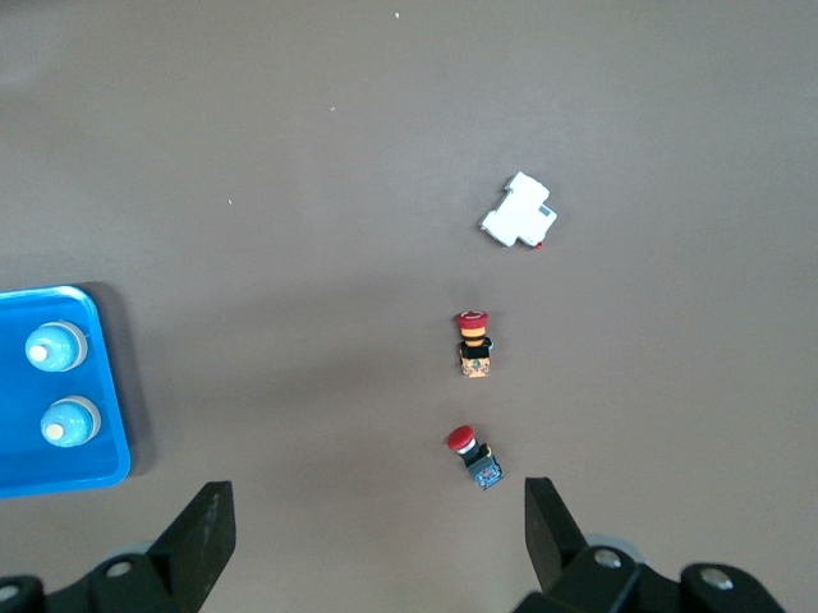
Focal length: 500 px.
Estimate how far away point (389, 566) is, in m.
0.685
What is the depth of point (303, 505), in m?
0.671
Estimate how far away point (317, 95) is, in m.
0.581
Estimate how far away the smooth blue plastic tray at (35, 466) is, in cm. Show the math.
Physical size ≈ 26.7 cm
Edge pixels: (45, 287), (66, 491)
Apparent size = √((66 - 45)² + (491 - 287)²) = 205 px
Depth = focal length × physical size / apparent size = 500 × 26.7 / 205 = 65.1 cm
